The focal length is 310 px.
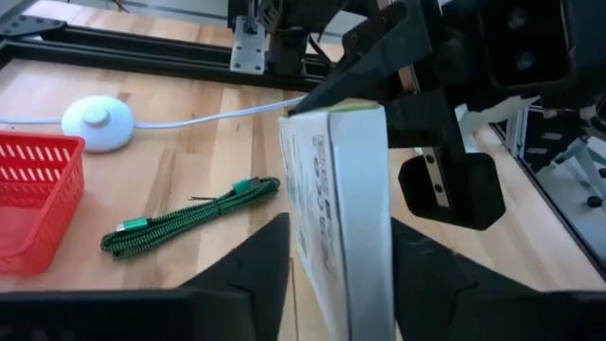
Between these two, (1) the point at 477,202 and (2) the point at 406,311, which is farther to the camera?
(1) the point at 477,202

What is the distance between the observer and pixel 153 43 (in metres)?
0.456

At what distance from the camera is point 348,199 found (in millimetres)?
78

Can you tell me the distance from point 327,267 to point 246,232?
0.714 ft

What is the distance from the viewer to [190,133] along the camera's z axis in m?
0.373

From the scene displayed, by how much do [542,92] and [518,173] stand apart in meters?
0.378

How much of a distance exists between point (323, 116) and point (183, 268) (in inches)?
9.40

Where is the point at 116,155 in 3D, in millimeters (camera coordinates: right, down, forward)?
(-204, -19, 329)

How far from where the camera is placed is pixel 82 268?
249 millimetres

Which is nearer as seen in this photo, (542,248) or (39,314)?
(39,314)

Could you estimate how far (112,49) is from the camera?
1.415ft

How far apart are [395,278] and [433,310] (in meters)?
0.019

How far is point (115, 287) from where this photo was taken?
0.802 ft

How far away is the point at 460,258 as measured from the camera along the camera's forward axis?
7.2 centimetres

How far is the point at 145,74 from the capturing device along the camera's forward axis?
0.429 m

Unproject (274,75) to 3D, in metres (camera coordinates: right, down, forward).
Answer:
(-0.047, -0.147, 0.460)

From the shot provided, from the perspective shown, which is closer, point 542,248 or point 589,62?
point 589,62
